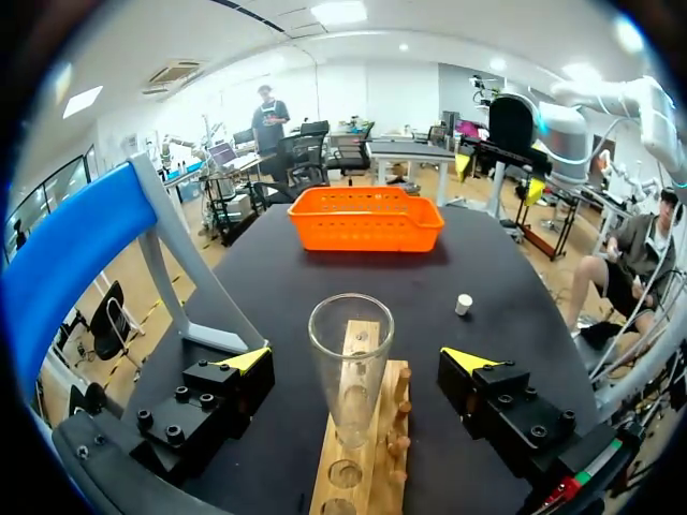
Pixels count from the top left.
What distance separates the spot at (336, 146) from the camera?
(a) 5.9 meters
(b) 10.6 meters
(c) 3.3 meters
Answer:
(c)
between the spot at (256, 438) and the spot at (195, 204) which is further from camera
(a) the spot at (256, 438)
(b) the spot at (195, 204)
Answer:
(b)
distance from the spot at (256, 438) to the spot at (198, 220)?
(a) 3.5 meters
(b) 1.6 meters
Answer:
(a)
I'd like the distance from the camera to the spot at (198, 220).
(a) 2.7 meters
(b) 5.0 meters
Answer:
(a)
Tell me: the spot at (225, 240) or the spot at (350, 137), which is nearer the camera?
(a) the spot at (350, 137)
(b) the spot at (225, 240)
Answer:
(b)
How far apart, point to point, are the spot at (336, 146) and the spot at (176, 277)?
(a) 3.0 meters
(b) 5.3 meters
(c) 1.7 meters
(d) 1.0 meters
Answer:
(a)
Give me the depth of the spot at (176, 277).
(a) 0.5 meters
(b) 0.9 meters
(c) 1.6 meters
(d) 0.2 meters
Answer:
(c)
So how far is the spot at (195, 204) from the spot at (350, 137)?
(a) 1.6 meters
(b) 5.8 meters
(c) 3.0 meters
(d) 11.2 meters
Answer:
(c)
